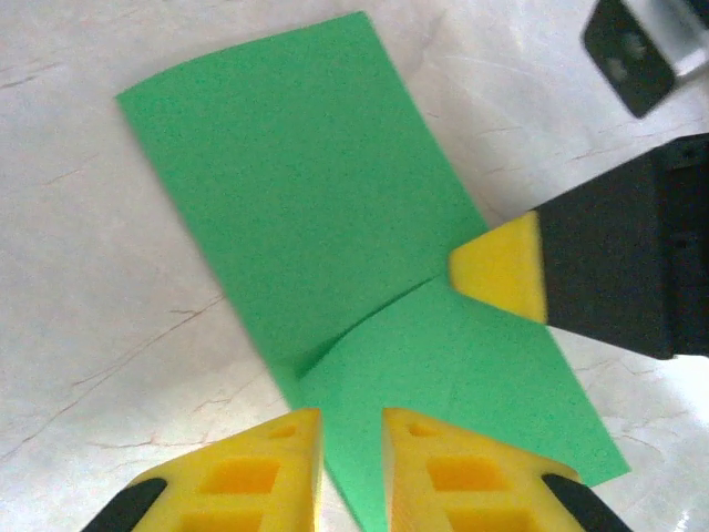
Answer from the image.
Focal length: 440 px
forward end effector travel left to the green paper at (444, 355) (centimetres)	7
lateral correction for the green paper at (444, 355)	right
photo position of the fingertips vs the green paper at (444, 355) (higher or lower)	lower
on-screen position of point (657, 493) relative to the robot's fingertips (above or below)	below
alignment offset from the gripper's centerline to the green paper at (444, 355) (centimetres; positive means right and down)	[4, 3]
